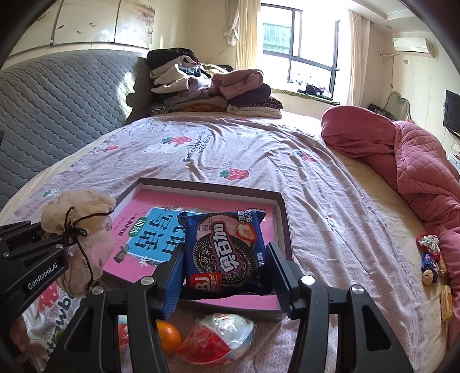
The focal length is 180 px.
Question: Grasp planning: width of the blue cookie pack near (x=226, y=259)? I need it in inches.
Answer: approximately 2.0in

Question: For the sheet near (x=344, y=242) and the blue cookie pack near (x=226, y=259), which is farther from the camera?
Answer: the sheet

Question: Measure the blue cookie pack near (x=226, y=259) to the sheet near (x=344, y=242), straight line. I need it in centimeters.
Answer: approximately 26.0cm

